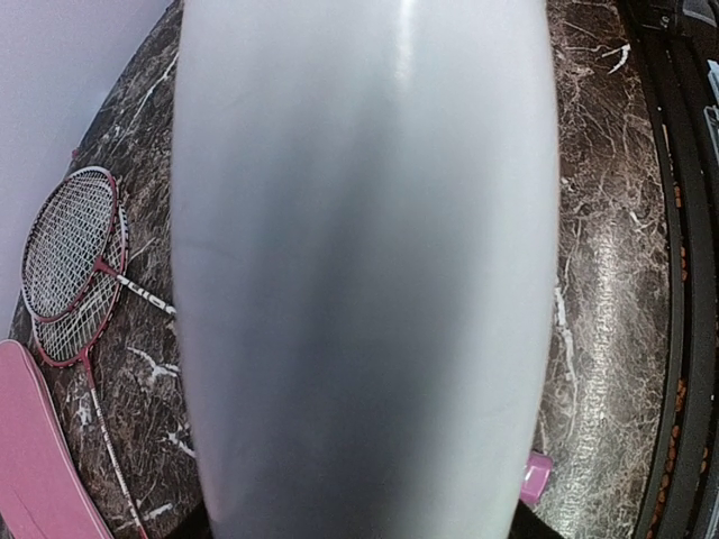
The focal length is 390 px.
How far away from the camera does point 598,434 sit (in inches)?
7.09

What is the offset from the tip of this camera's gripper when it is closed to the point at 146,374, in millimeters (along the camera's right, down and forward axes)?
(-176, 34, 198)

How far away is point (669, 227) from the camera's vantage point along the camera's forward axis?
0.200 metres

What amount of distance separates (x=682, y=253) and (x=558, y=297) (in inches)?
4.01

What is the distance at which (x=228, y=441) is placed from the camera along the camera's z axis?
55mm

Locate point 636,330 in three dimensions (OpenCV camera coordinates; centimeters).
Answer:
(17.7, 3.7, 19.0)

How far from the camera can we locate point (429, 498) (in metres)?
0.050

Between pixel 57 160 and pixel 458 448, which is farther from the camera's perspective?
pixel 57 160

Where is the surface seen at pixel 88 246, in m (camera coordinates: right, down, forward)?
(-0.297, -0.028, 0.368)

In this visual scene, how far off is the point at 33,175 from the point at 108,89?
0.201 metres

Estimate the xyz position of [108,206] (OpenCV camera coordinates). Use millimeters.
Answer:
(-273, -74, 374)

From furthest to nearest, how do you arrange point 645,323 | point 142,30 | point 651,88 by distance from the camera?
point 142,30
point 651,88
point 645,323

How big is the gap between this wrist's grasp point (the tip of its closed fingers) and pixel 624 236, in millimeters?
227

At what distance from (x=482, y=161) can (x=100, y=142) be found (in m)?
0.570

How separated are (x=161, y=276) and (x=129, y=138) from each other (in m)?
0.229

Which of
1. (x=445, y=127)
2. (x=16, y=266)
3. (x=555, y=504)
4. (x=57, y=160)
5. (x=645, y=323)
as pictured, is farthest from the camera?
(x=57, y=160)

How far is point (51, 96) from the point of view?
16.82 inches

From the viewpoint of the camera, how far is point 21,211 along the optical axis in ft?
1.386

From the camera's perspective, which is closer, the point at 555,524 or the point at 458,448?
the point at 458,448

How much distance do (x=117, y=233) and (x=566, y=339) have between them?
41.3 cm

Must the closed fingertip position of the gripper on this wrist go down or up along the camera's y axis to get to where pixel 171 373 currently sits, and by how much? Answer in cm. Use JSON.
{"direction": "down", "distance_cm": 2.9}

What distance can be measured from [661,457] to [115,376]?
0.428 m

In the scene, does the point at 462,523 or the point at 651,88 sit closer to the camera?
the point at 462,523

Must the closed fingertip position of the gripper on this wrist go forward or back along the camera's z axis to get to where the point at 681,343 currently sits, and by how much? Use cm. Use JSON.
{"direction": "forward", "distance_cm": 8.4}

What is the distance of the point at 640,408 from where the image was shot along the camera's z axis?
6.89 inches

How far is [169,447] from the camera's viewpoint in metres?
0.261

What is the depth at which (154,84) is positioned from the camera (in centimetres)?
44.6
